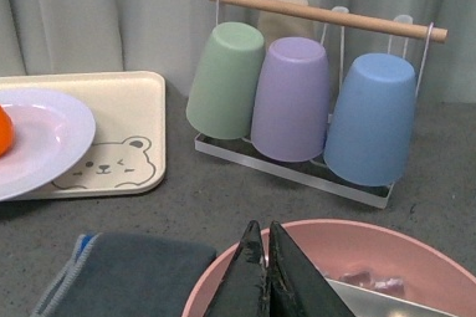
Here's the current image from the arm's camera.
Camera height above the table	0.352 m
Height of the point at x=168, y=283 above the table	0.020 m
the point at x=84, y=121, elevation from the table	0.033 m
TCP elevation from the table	0.280 m
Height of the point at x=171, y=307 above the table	0.022 m
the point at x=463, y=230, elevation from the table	0.000 m
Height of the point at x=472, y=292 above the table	0.100 m
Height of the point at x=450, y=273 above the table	0.099 m
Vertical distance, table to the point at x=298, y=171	0.016 m
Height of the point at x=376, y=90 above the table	0.152 m
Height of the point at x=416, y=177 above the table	0.000 m
